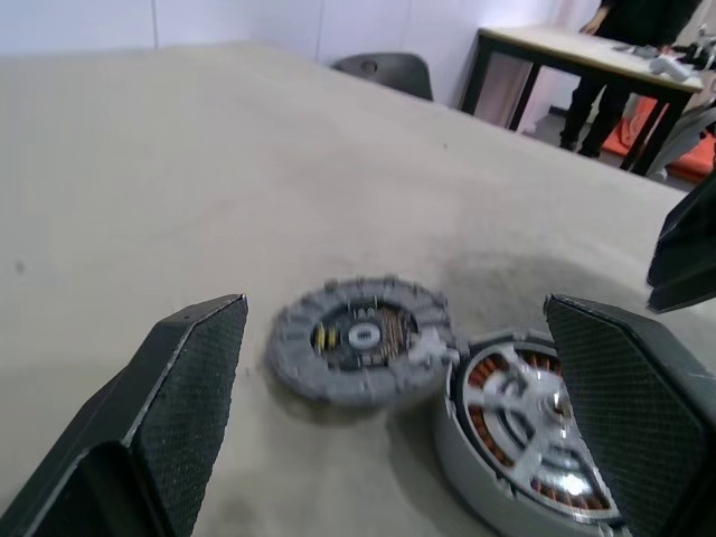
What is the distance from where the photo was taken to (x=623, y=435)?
0.245 feet

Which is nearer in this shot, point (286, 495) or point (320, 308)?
point (286, 495)

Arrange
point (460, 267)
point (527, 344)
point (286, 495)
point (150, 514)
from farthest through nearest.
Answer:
1. point (460, 267)
2. point (527, 344)
3. point (286, 495)
4. point (150, 514)

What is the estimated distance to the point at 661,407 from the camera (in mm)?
66

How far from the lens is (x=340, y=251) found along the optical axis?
0.967 ft

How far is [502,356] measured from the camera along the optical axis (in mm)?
191

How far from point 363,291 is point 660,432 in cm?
17.1

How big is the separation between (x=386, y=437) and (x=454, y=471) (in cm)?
3.3

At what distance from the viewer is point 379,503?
16.3 cm

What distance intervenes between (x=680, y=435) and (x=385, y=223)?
282 mm

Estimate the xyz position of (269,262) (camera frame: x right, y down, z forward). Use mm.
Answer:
(-56, -7, 272)

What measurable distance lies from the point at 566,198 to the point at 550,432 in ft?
1.110

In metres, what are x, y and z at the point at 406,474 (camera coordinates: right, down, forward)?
(0.019, 0.081, 0.174)

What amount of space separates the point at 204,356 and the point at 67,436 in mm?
25

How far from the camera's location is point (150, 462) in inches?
2.37

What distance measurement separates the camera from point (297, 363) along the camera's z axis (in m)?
0.196

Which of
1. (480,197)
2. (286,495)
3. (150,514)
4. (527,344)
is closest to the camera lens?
(150,514)

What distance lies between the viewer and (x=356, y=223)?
1.078ft

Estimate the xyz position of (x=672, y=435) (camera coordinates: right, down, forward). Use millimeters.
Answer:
(46, 24, 63)

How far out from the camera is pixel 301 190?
1.174ft

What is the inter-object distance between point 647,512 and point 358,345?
141 mm

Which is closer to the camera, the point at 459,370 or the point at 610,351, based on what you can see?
the point at 610,351

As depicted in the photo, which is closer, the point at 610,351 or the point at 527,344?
the point at 610,351
